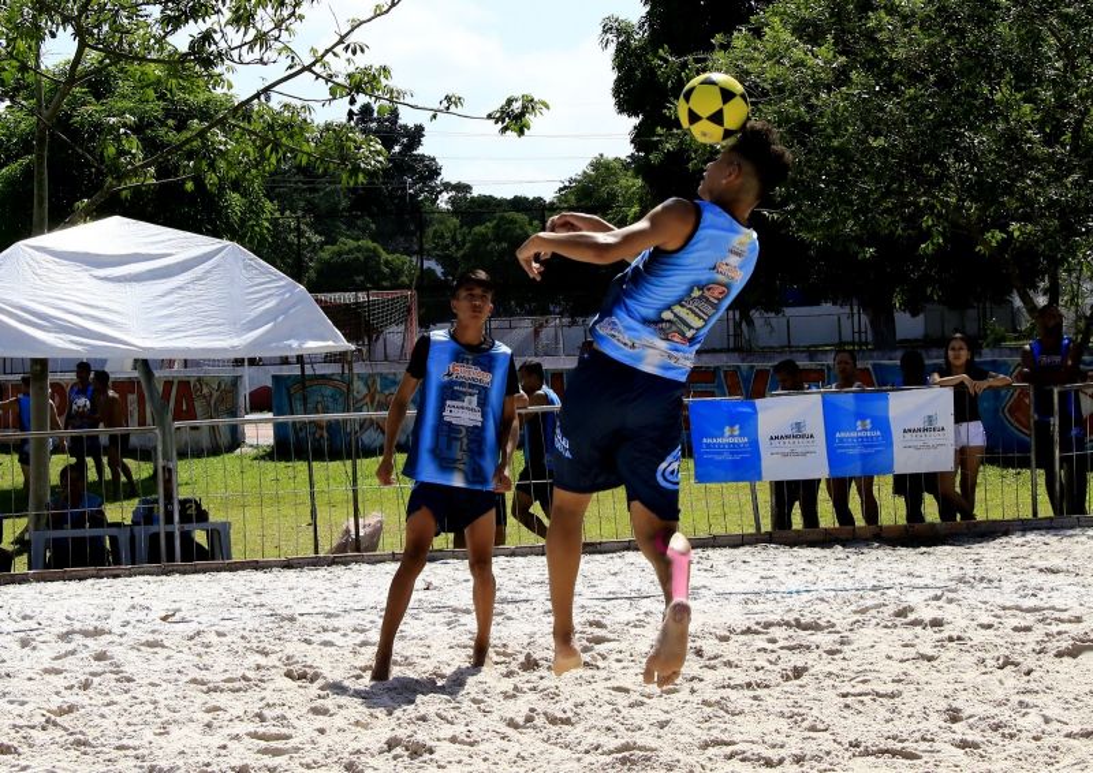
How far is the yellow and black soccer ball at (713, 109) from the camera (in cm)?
519.5
